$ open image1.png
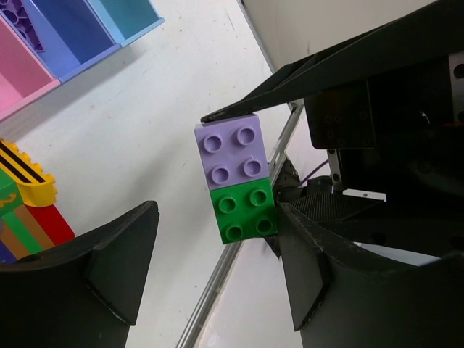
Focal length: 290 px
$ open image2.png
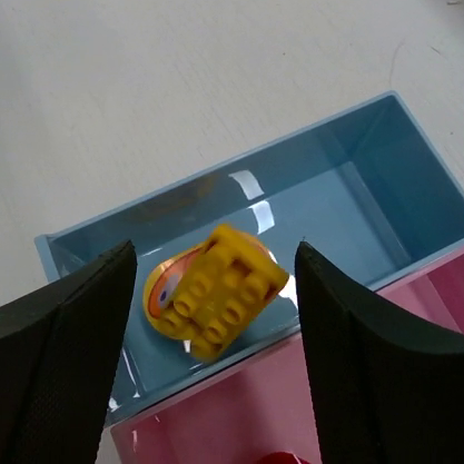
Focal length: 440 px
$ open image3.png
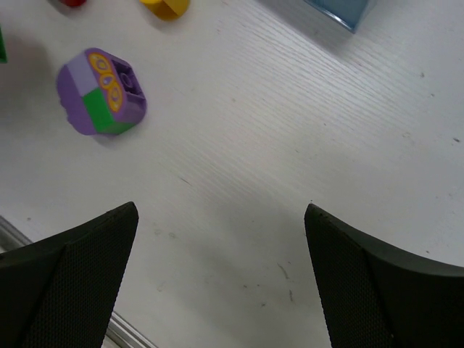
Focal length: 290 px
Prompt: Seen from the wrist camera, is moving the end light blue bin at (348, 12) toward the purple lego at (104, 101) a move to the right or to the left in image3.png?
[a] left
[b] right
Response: a

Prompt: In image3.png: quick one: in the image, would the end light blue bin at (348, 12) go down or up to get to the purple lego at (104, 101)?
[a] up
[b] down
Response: b

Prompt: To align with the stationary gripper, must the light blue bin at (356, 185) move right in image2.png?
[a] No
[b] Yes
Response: a

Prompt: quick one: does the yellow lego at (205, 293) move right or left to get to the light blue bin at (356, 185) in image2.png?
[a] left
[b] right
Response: b

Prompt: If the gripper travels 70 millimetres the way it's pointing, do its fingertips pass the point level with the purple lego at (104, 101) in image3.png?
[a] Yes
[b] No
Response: b

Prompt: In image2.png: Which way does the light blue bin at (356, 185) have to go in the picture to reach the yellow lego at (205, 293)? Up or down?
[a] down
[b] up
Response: a

